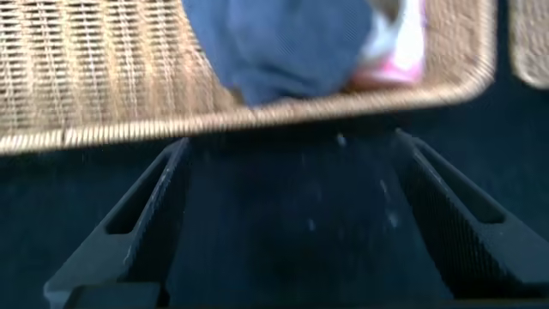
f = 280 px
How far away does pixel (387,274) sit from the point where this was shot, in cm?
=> 24.8 cm.
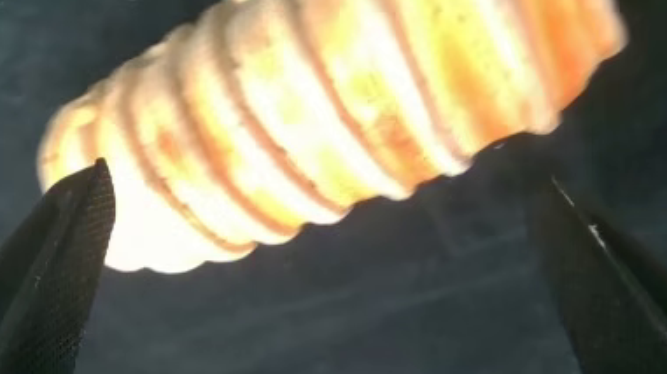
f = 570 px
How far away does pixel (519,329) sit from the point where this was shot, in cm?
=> 23.2 cm.
